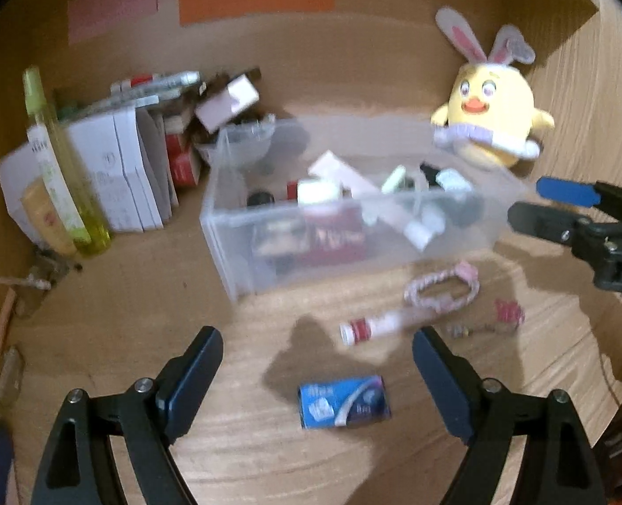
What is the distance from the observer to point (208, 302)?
0.638 feet

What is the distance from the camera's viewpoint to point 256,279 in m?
0.188

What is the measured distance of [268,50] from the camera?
11.49 inches

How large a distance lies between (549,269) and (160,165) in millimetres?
432

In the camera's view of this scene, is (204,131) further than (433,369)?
Yes

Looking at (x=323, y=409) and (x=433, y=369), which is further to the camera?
(x=323, y=409)

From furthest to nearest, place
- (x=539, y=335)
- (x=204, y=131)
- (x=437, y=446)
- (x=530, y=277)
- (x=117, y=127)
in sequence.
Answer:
1. (x=204, y=131)
2. (x=530, y=277)
3. (x=117, y=127)
4. (x=539, y=335)
5. (x=437, y=446)

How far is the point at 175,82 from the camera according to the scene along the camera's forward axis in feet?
0.698

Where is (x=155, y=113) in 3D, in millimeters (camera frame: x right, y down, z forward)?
(-160, -143, 217)

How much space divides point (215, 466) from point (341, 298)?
14.4 centimetres

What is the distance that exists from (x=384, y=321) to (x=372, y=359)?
2.6cm

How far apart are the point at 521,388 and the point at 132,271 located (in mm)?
339

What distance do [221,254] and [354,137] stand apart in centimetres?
21.0

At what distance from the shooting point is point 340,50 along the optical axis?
1.017ft

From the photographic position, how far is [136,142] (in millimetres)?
189

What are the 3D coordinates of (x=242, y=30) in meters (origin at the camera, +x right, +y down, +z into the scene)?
(-0.093, -0.296, 0.261)

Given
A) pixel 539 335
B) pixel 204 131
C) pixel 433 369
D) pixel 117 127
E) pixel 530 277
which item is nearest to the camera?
pixel 433 369

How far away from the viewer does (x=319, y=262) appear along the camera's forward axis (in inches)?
7.53

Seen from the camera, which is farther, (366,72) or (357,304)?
(366,72)

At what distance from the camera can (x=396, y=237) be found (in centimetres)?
18.9

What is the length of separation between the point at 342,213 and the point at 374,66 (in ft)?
1.063

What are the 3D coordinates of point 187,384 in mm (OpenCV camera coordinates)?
(-40, 42, 72)

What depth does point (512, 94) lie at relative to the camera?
253 millimetres
